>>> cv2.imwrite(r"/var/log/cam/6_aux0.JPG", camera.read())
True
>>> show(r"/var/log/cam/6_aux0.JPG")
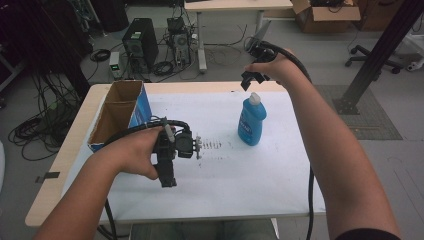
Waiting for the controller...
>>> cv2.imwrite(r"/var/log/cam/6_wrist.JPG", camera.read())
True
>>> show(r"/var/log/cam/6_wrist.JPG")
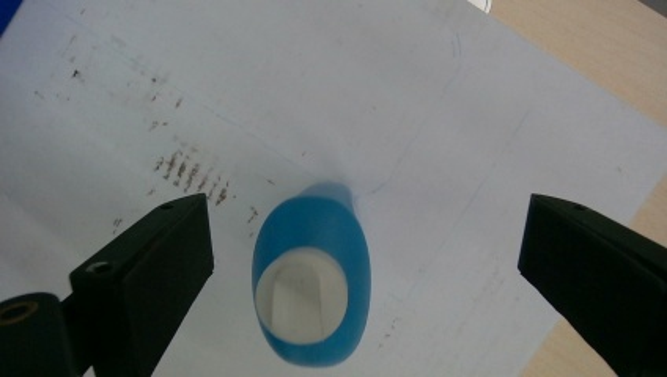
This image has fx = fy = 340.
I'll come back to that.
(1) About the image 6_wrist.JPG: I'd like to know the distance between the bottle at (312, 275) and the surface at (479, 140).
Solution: 23.6 centimeters
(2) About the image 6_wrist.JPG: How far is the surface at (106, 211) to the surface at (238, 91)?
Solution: 16.8 centimeters
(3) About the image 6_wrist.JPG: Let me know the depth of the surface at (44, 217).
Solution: 32.3 centimeters
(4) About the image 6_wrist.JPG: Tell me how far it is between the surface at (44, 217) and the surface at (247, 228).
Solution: 19.7 centimeters
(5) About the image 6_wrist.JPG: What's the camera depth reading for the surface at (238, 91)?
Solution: 31.1 centimeters
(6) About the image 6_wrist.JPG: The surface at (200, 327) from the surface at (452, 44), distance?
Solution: 34.5 centimeters
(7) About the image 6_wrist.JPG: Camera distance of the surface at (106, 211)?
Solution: 32.0 centimeters
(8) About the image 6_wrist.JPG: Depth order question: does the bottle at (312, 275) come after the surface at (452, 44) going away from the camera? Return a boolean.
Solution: False
